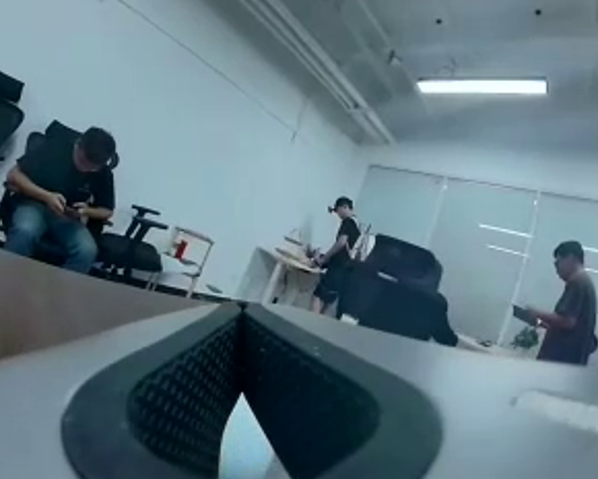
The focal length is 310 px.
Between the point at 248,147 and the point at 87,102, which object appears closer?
the point at 87,102

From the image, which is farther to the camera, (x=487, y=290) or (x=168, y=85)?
(x=487, y=290)

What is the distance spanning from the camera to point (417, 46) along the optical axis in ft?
11.073

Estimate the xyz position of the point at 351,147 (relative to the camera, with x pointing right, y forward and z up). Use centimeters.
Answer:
(81.3, 454.8, 133.7)

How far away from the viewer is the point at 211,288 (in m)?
3.100

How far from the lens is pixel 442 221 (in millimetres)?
3807

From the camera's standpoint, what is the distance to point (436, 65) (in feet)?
11.924

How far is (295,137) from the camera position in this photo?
11.740 feet

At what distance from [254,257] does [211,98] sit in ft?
6.102

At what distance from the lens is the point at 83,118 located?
1.819 m

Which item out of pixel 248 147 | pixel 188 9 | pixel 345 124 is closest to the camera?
pixel 188 9

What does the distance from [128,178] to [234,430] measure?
7.803 ft

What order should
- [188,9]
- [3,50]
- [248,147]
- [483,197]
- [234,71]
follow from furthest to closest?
[483,197] → [248,147] → [234,71] → [188,9] → [3,50]

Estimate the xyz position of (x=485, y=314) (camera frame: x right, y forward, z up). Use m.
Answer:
(2.006, 3.325, -0.872)

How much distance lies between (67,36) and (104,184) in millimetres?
1215

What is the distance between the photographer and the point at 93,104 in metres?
1.837

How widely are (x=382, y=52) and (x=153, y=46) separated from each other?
2.859 m

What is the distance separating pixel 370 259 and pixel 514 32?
3.179 m

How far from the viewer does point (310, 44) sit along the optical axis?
8.376 ft

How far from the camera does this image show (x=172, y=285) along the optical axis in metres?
2.845

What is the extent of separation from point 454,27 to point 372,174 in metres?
2.231

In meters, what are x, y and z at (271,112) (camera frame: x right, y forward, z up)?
(-0.276, 3.177, 1.366)

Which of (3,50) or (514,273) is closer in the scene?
(3,50)
